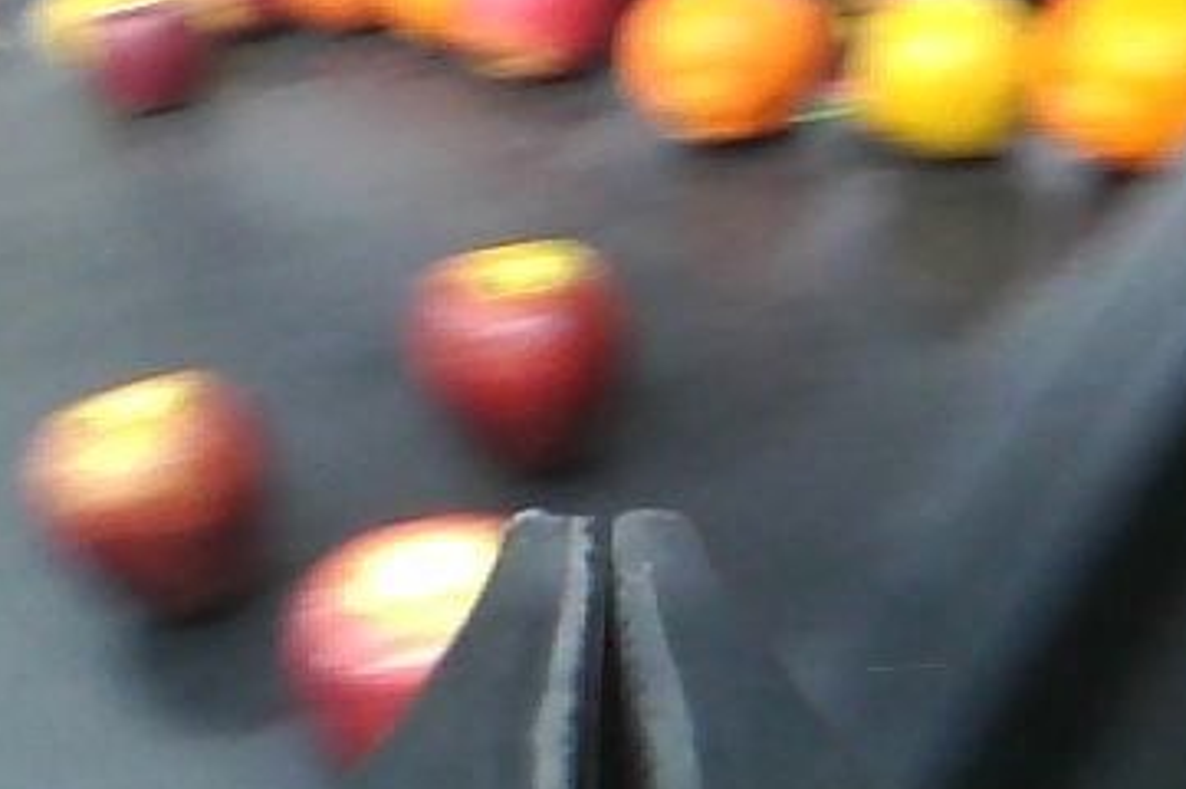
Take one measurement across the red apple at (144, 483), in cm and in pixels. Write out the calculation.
Actual size ≈ 7.5 cm
Edge pixels: (144, 379), (144, 606)
Apparent size = 606 - 379 = 227 px
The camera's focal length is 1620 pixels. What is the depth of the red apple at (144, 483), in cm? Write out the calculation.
Depth = focal length * actual size / apparent size = 1620 * 7.5 / 227 = 53.5 cm
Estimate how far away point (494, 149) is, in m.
0.913
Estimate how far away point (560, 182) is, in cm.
85.4
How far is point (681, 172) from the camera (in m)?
0.840
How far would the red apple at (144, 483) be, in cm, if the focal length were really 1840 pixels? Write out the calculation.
Depth = focal length * actual size / apparent size = 1840 * 7.5 / 227 = 60.8 cm
